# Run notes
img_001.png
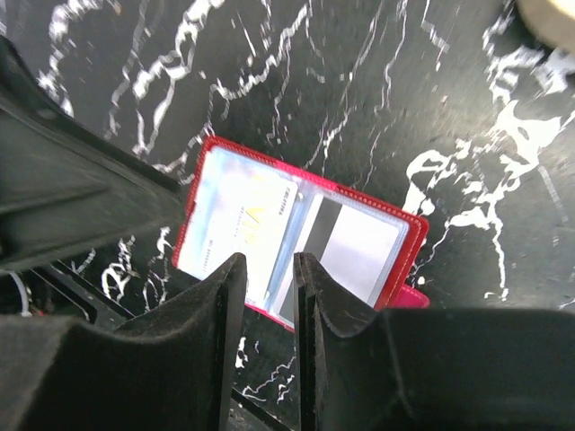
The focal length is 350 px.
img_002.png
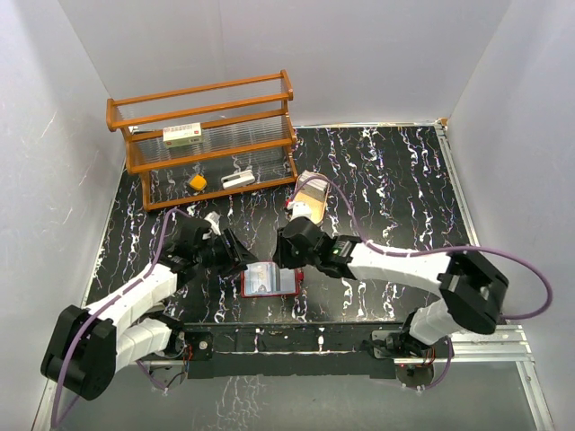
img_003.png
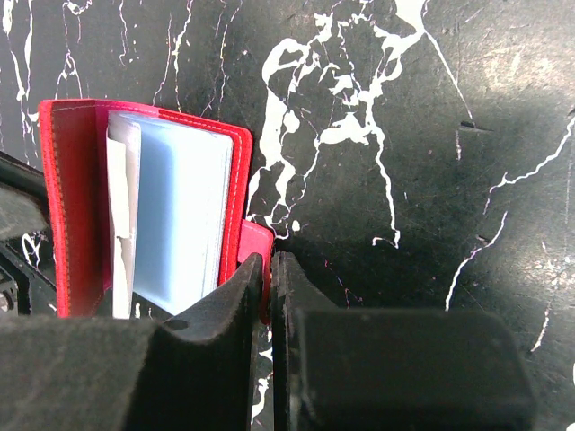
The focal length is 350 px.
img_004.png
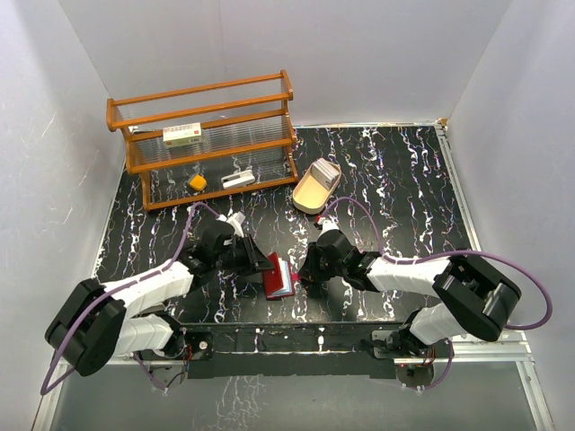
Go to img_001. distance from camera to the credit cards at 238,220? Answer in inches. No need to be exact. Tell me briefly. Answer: About 9 inches from the camera.
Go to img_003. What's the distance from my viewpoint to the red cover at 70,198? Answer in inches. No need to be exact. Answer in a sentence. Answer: I'd estimate 5 inches.
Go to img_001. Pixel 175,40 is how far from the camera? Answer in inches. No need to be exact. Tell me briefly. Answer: Close to 10 inches.
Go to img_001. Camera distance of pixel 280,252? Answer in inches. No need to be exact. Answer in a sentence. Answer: It's 9 inches away.
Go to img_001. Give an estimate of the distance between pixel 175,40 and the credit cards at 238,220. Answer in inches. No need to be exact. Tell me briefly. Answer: Straight line: 5 inches.
